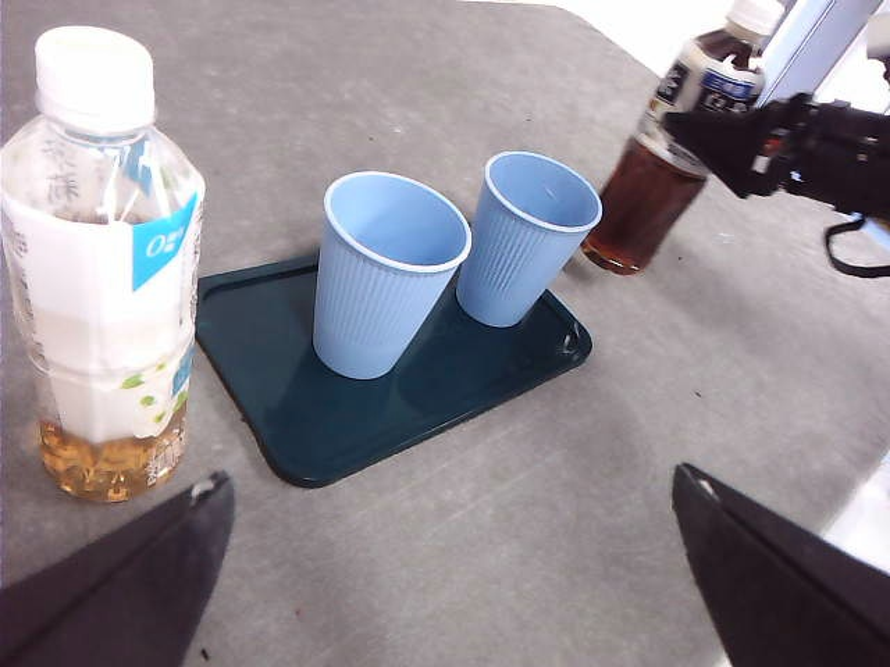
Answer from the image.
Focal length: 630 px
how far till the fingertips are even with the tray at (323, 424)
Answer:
22.0 cm
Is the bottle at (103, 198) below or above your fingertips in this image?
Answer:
above
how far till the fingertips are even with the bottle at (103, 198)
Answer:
9.1 cm
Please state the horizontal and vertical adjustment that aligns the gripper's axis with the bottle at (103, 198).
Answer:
left by 10.8 cm, up by 4.2 cm
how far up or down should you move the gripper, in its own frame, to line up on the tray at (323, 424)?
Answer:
down by 10.7 cm
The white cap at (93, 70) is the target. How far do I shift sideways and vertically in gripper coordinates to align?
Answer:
left by 10.1 cm, up by 7.8 cm
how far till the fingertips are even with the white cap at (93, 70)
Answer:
8.4 cm
